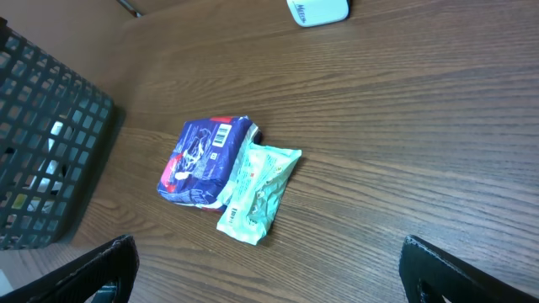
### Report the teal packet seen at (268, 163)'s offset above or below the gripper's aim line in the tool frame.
The up/down offset of the teal packet seen at (268, 163) from the tool axis, in the tool frame, is 8.6 centimetres down.

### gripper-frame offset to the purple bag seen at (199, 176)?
In the gripper's own frame, the offset from the fingertips to the purple bag seen at (199, 176) is 9.0 centimetres left, 10.8 centimetres down and 23.9 centimetres forward.

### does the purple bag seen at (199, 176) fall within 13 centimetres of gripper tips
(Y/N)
N

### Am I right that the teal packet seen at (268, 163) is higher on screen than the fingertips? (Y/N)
Y.

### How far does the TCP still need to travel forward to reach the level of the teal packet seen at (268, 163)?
The teal packet seen at (268, 163) is 23.1 centimetres ahead.

